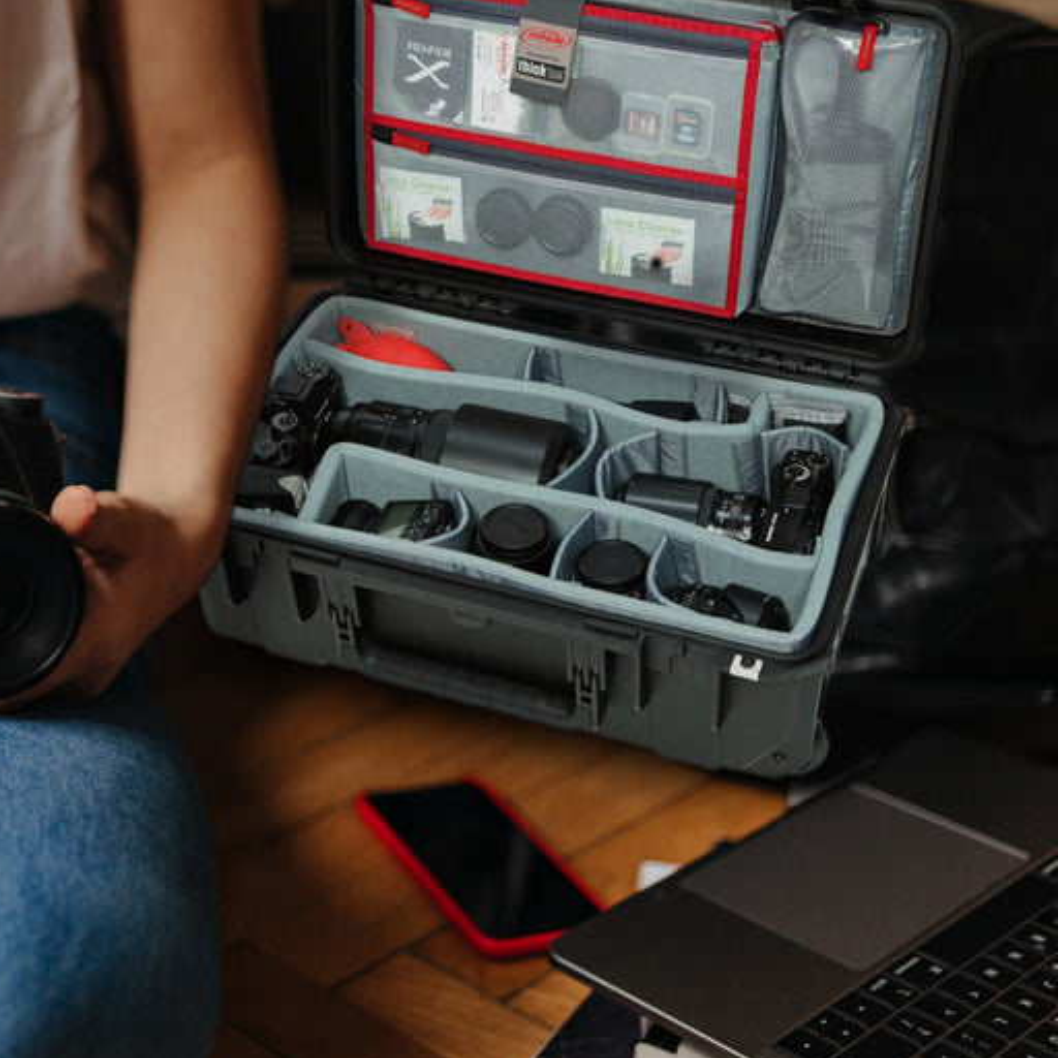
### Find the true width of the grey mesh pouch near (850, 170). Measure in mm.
Looks like 105 mm.

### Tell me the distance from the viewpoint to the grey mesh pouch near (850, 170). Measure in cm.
It's about 203.8 cm away.

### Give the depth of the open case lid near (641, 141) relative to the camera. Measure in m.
I'd say 2.096 m.

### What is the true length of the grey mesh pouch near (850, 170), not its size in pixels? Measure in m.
I'd guess 0.230 m.

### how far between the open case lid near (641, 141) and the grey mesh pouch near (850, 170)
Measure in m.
0.167 m

